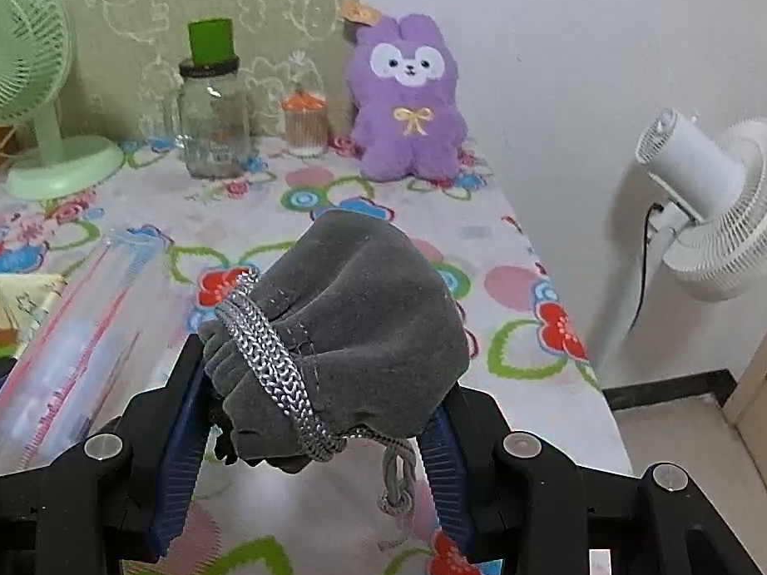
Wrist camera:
Prompt: Would the left arm have the shorter reach to the white floor fan, if arms stood at the photo's left and right edges?
Response: No.

Prompt: Cropping away the half of the image without the white floor fan, which half would be kept, left or right?
Response: Right.

Prompt: Should the robot plan a wider path for the grey drawstring pouch than for the purple plush rabbit?
Response: No.

Prompt: If the ratio of the length of the grey drawstring pouch to the length of the purple plush rabbit were reported as less than 1, would that be an error?
Response: No.

